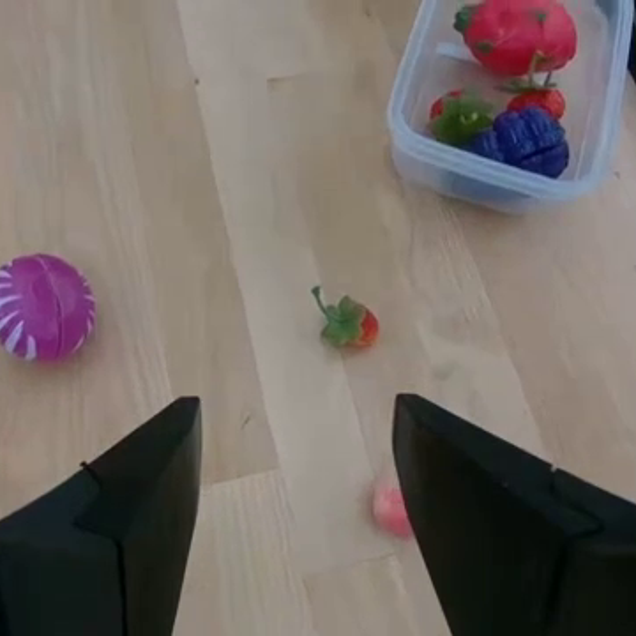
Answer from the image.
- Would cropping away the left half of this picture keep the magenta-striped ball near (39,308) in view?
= no
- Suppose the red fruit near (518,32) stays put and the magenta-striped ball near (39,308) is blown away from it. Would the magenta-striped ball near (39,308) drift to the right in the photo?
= no
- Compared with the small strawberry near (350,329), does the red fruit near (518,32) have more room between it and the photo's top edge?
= no
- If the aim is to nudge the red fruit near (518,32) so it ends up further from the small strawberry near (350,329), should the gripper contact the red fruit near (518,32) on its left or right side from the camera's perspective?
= left
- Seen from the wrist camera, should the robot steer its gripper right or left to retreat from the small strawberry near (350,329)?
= left
